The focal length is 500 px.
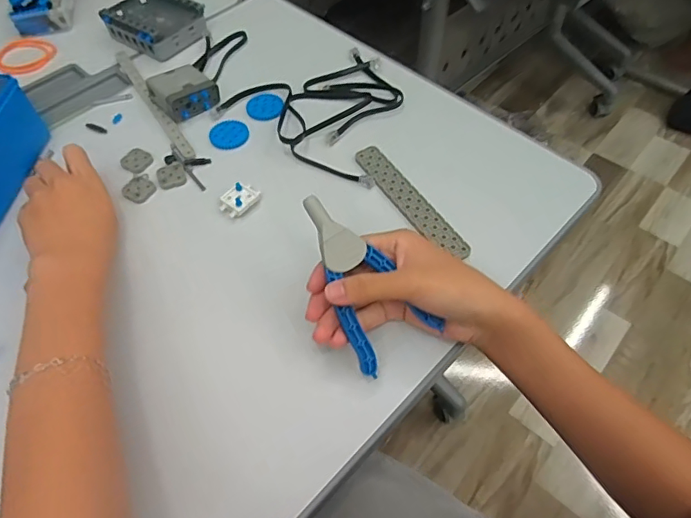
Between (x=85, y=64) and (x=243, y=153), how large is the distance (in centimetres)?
25.2

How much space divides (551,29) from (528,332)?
128.2 cm

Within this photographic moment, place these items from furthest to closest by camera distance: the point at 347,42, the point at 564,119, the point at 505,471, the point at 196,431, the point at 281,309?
the point at 564,119 → the point at 505,471 → the point at 347,42 → the point at 281,309 → the point at 196,431

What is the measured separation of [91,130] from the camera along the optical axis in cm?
51.9

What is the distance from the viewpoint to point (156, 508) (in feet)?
1.06

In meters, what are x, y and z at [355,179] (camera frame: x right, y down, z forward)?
(0.009, -0.074, 0.471)

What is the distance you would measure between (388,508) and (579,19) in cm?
150.5

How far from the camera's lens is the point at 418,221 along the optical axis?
44.4cm

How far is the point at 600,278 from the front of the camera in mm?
1146

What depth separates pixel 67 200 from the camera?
403 millimetres

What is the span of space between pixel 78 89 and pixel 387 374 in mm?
467

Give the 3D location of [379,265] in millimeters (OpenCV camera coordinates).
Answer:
(25, 5, 359)

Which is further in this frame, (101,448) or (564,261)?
(564,261)

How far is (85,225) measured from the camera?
0.39m

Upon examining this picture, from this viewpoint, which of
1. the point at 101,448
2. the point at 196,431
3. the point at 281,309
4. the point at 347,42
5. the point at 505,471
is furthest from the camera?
the point at 505,471

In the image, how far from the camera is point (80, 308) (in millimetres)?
335

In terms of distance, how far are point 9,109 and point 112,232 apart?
0.526 ft

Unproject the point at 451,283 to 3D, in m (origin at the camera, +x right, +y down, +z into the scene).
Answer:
(0.072, 0.017, 0.338)

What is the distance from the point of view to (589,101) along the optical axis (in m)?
1.41

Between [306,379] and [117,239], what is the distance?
0.664 ft

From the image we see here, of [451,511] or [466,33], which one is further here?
[466,33]

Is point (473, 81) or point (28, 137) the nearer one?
point (28, 137)

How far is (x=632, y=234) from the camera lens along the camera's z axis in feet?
3.87
